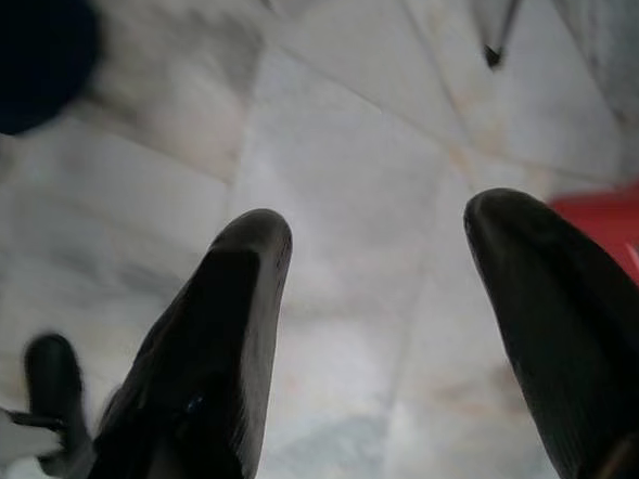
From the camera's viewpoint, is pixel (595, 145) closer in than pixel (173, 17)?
no
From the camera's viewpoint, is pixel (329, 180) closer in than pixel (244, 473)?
no
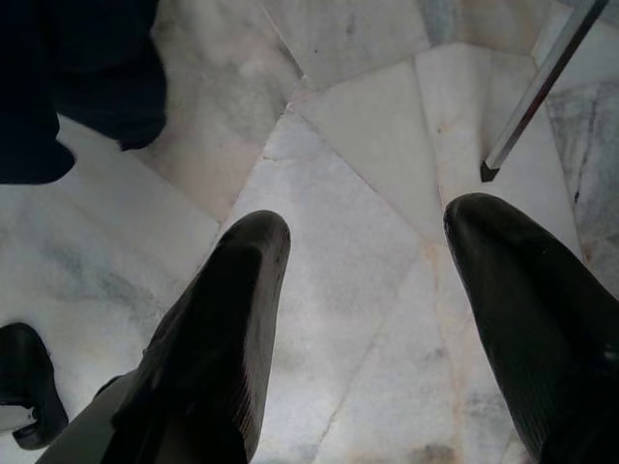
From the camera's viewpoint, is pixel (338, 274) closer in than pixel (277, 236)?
no
